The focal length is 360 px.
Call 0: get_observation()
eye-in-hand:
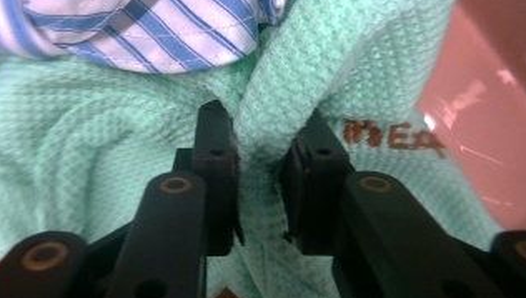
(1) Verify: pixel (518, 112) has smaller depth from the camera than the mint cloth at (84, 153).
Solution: no
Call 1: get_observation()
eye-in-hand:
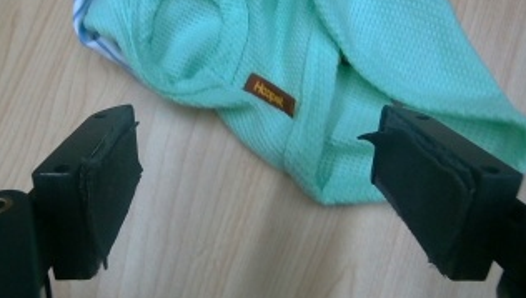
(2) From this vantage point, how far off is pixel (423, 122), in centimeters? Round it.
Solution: 9 cm
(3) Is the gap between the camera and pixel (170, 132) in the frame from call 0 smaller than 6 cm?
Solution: no
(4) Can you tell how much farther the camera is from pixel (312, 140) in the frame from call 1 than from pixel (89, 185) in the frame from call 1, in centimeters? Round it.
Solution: 10 cm
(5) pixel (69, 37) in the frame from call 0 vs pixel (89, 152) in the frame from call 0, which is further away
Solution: pixel (89, 152) in the frame from call 0
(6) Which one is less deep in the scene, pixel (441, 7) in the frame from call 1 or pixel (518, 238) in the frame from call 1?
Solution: pixel (518, 238) in the frame from call 1
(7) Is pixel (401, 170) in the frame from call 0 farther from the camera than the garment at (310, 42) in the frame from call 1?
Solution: no
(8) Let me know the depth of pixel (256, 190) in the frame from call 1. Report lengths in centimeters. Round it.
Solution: 17 cm
